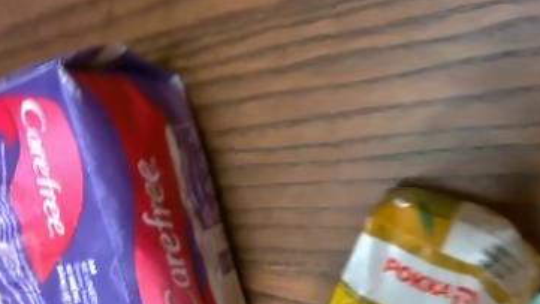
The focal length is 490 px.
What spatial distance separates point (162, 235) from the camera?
0.157 m

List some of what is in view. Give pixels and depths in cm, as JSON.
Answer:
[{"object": "pack", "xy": [450, 277], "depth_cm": 11.5}]

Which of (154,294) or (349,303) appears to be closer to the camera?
(349,303)

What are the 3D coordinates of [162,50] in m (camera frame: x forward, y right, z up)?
(0.202, -0.042, 0.040)

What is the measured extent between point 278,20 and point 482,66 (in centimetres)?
7.2

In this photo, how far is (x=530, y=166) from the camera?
0.142m

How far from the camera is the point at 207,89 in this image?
19.4cm

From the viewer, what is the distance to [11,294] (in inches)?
6.30

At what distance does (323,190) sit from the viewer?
0.576ft

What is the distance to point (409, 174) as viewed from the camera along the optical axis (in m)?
0.160

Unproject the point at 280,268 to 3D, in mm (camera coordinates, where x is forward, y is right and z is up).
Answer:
(187, 4, -45)

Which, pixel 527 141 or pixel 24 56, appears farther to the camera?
pixel 24 56

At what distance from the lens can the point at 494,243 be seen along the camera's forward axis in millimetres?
117

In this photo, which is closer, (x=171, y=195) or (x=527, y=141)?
(x=527, y=141)

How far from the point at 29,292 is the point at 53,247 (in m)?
0.018

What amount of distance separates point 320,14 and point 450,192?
0.246 ft

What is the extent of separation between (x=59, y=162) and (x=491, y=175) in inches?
5.25

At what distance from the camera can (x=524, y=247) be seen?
12.1 centimetres
